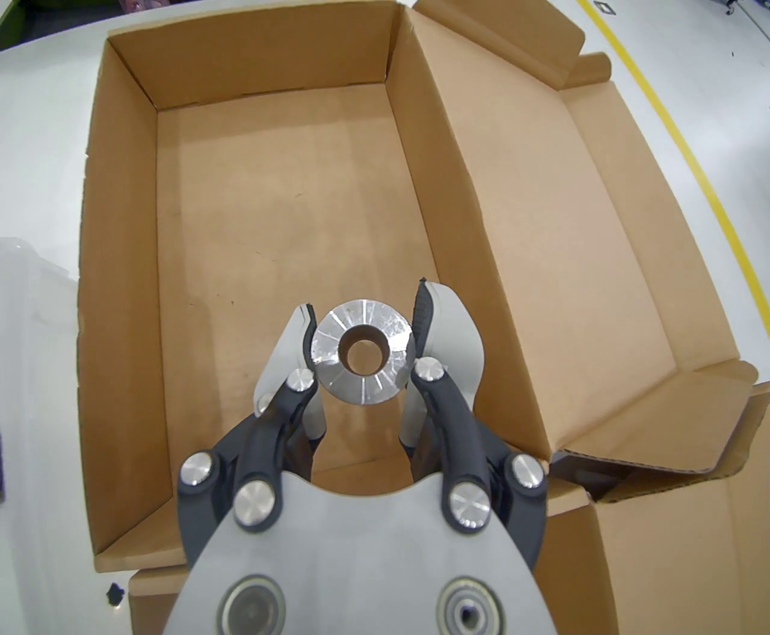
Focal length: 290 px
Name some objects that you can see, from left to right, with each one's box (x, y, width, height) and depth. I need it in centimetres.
- open cardboard box: [78, 0, 678, 571], 23.0 cm
- small black object: [106, 583, 19, 24], 15.9 cm

